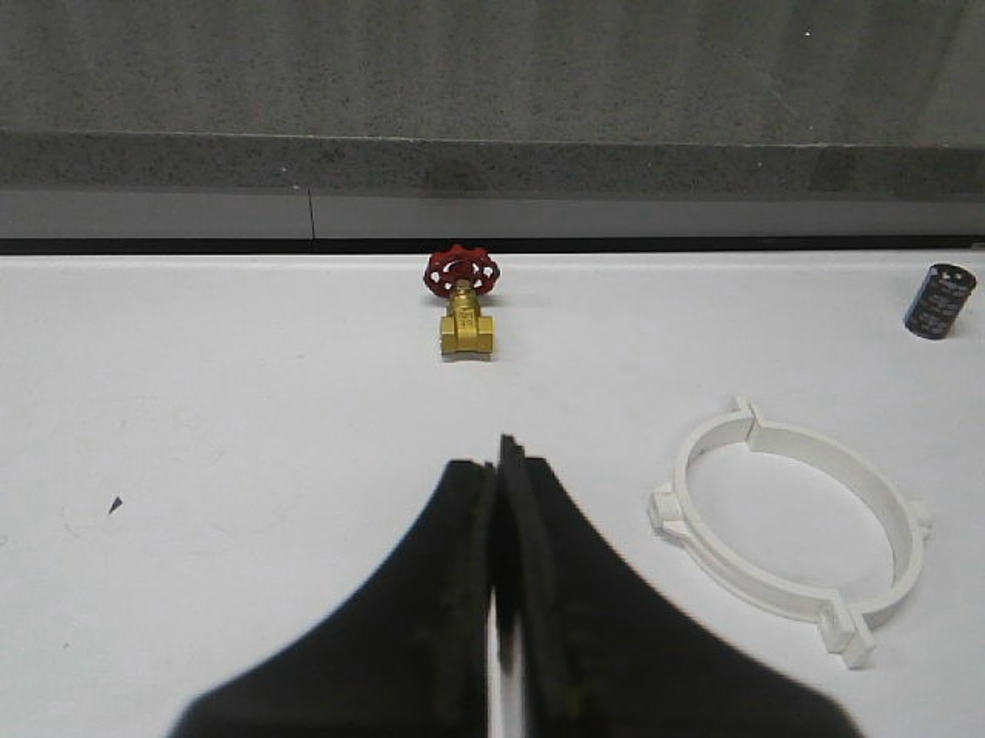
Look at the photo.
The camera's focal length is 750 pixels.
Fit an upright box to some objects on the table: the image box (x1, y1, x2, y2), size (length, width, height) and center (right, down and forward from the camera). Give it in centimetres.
1. white plastic ring: [649, 397, 931, 667]; [12.6, 11.8, 1.7]; [15.6, 7.4, 40.3] cm

